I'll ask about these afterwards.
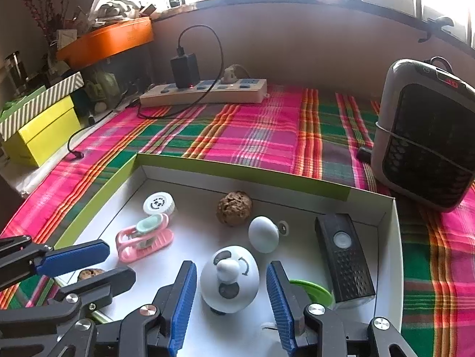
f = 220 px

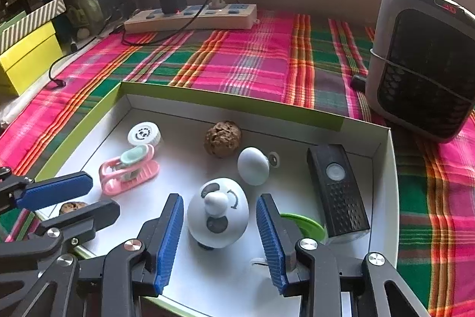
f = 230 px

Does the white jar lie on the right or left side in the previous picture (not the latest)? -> Left
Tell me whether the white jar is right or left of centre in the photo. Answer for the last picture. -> Left
